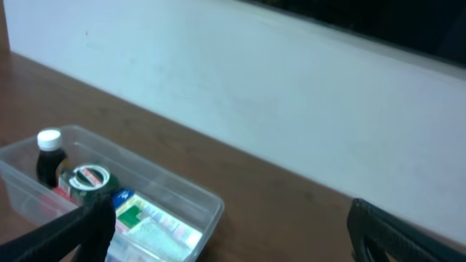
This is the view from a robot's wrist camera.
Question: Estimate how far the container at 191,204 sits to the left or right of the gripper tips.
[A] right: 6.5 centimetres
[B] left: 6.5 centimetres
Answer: [B] left: 6.5 centimetres

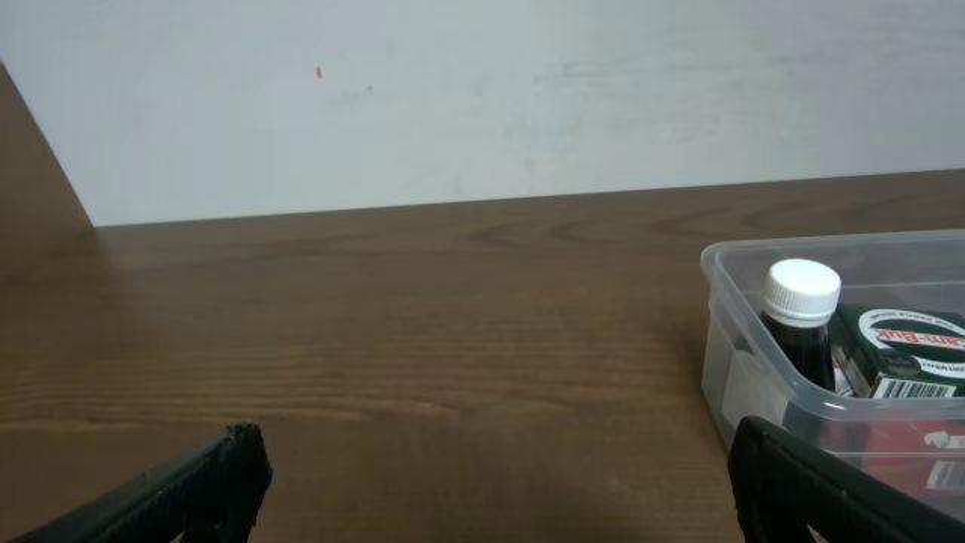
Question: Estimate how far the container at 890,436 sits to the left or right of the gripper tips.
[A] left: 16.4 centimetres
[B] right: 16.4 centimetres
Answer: [B] right: 16.4 centimetres

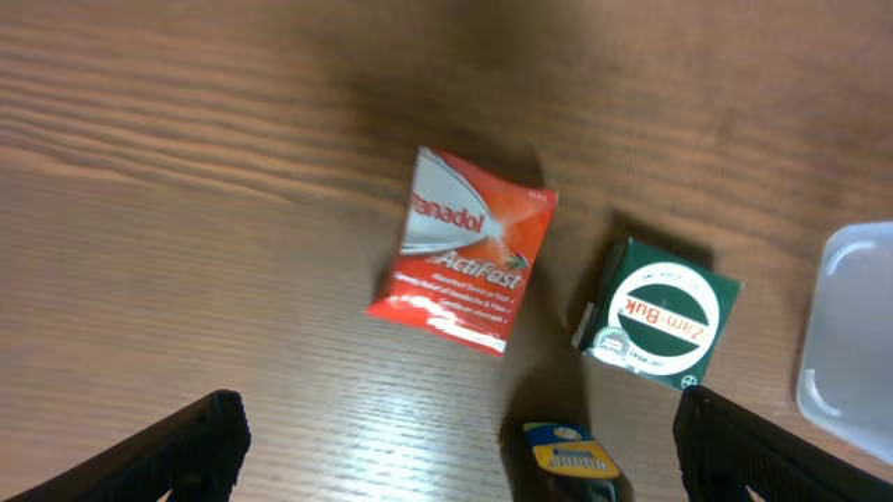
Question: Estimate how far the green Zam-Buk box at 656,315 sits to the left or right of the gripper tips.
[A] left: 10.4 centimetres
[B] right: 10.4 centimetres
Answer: [B] right: 10.4 centimetres

